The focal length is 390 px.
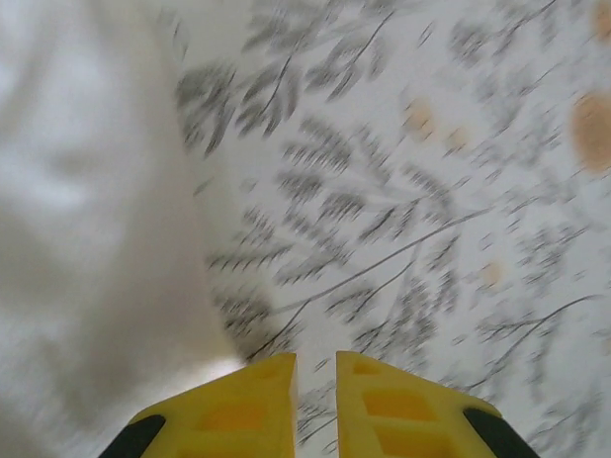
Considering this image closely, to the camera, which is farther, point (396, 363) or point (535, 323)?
point (535, 323)

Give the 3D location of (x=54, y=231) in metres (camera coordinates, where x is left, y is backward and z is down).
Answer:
(0.061, -0.093, 0.001)

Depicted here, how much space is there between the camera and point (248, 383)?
75 millimetres

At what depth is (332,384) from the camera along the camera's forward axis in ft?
0.407

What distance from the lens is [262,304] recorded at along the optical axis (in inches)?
4.51

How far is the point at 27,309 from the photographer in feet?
0.298

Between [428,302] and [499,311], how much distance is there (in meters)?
0.038

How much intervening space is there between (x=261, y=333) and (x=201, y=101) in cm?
6.9

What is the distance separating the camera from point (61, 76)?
0.309 feet

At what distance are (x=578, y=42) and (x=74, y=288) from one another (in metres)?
0.226

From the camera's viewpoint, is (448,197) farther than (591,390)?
No

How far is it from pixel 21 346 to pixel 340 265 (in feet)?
0.288

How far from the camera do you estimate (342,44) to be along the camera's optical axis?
0.414 ft

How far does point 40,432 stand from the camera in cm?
9.2

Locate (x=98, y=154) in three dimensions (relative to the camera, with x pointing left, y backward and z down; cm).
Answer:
(5.3, -9.7, -1.9)

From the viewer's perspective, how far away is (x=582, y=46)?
17.8cm

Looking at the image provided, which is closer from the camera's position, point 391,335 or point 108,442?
point 108,442
